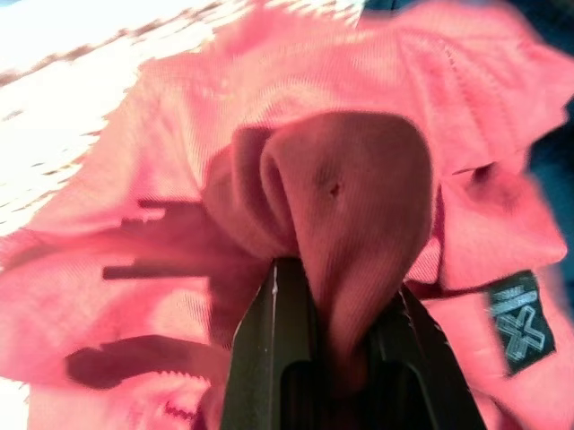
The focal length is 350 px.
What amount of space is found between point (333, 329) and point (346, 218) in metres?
0.027

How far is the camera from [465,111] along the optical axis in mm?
139

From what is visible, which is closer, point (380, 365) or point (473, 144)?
point (380, 365)

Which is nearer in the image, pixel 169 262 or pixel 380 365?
pixel 380 365

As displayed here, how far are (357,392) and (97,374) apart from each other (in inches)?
3.62

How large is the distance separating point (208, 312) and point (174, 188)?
0.044m

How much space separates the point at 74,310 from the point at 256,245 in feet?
0.219

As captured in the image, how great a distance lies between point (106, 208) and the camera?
119mm

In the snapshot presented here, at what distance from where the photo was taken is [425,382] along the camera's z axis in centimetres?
6.6

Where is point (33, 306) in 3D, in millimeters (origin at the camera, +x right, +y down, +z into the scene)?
(-84, 30, 116)

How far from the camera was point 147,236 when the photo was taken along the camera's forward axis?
4.73 inches

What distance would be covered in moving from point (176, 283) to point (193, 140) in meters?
0.049

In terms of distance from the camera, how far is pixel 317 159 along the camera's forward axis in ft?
0.300

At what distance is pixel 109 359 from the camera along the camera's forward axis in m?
0.121

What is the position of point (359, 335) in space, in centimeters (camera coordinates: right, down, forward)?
(1.7, 2.7, 8.1)

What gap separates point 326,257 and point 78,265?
85 millimetres

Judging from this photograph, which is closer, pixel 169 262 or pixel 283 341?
pixel 283 341

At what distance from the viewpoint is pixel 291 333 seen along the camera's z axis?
7.3cm

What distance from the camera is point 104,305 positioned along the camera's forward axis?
0.118 meters

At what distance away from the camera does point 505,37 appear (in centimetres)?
14.6

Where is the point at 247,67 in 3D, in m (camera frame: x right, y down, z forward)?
(-0.013, -0.052, 0.121)
